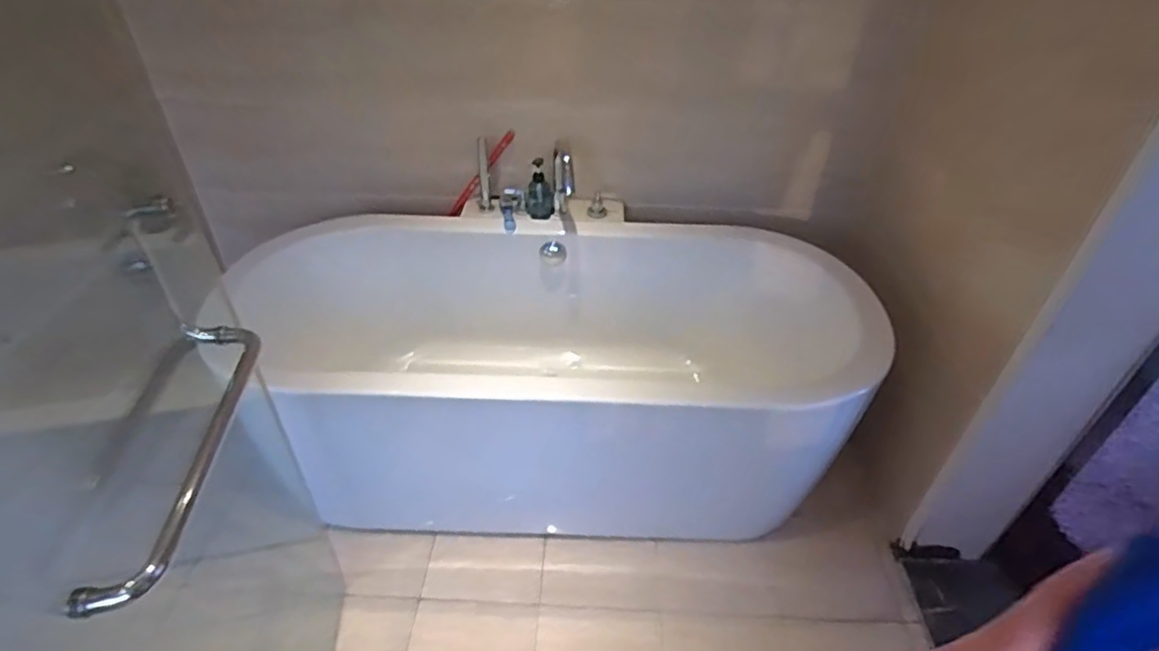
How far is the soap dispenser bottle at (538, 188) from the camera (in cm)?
182.0
